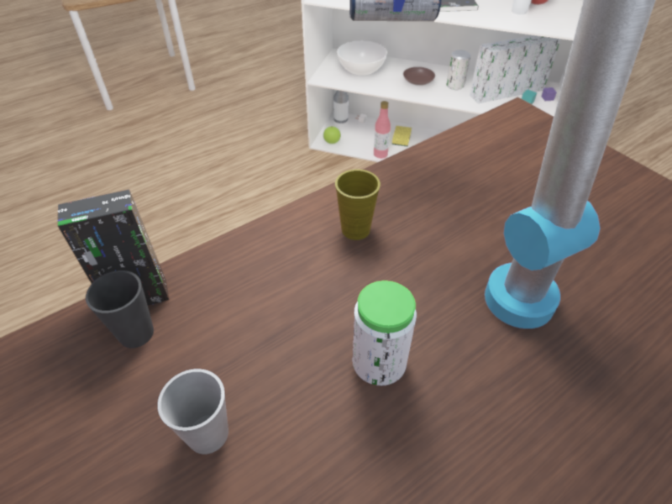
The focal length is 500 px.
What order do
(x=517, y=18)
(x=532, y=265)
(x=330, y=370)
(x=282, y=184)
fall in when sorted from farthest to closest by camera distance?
(x=282, y=184) > (x=517, y=18) > (x=330, y=370) > (x=532, y=265)

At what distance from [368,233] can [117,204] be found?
1.275 feet

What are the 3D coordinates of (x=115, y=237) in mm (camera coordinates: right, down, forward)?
(-278, -19, 625)

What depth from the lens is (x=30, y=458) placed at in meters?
0.585

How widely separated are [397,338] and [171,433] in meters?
0.299

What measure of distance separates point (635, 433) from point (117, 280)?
2.235ft

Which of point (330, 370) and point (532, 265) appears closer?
point (532, 265)

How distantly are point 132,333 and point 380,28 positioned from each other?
5.342 ft

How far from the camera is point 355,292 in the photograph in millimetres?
749

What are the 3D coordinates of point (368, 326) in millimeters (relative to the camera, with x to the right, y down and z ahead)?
(36, 84, 559)

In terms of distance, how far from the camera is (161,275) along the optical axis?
726mm

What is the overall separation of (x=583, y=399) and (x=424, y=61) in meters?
1.597

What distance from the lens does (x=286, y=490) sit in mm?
560

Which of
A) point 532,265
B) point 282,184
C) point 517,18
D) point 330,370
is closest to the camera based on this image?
point 532,265

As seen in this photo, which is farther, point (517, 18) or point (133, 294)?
point (517, 18)

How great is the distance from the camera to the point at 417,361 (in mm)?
670

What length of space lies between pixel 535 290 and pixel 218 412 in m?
0.436

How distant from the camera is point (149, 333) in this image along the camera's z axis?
26.98 inches

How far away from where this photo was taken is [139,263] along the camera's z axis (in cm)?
66.9

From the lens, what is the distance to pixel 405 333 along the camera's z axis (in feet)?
1.848

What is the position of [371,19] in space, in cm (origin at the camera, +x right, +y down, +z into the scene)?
(5.4, -35.4, 75.6)

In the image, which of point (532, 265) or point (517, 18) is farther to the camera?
point (517, 18)

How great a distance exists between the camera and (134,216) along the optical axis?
2.012ft
